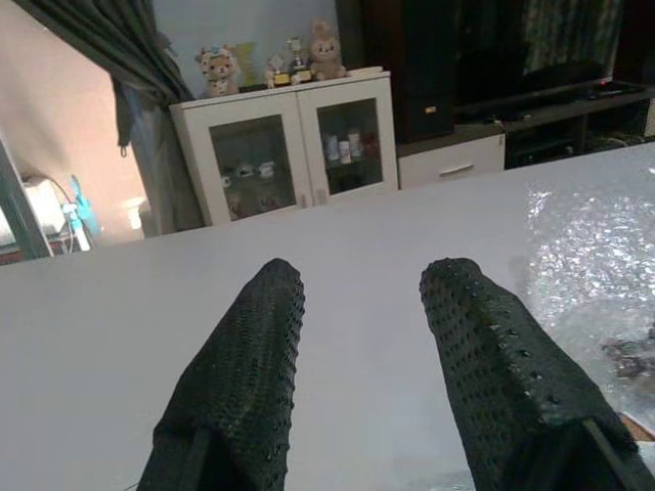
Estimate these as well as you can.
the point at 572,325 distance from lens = 9.2 in
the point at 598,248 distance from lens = 10.6 in
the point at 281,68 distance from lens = 54.2 in
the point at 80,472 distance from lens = 8.5 in
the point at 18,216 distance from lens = 49.2 in
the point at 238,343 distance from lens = 2.6 in
